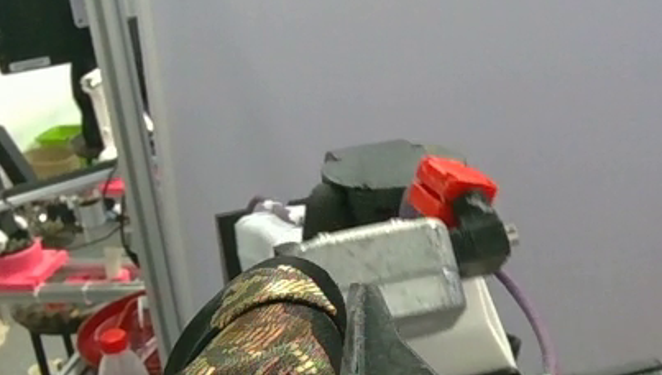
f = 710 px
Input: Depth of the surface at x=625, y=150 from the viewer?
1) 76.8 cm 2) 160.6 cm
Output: 1)
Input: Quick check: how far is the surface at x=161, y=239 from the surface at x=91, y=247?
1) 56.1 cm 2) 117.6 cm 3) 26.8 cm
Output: 1)
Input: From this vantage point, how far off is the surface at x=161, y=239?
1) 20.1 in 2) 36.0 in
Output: 2)
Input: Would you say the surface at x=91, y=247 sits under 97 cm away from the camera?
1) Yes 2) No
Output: 2)
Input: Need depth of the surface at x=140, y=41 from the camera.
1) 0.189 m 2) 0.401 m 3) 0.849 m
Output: 3)
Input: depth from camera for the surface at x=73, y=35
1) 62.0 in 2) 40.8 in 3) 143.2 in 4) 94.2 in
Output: 2)
